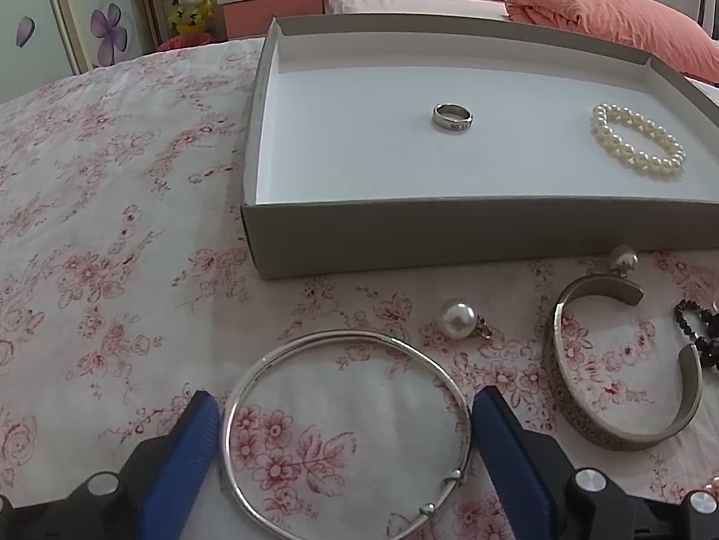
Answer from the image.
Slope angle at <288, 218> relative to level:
88°
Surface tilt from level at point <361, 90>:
2°
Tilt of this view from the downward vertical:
40°
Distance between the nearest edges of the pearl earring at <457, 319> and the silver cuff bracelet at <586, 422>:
1.8 cm
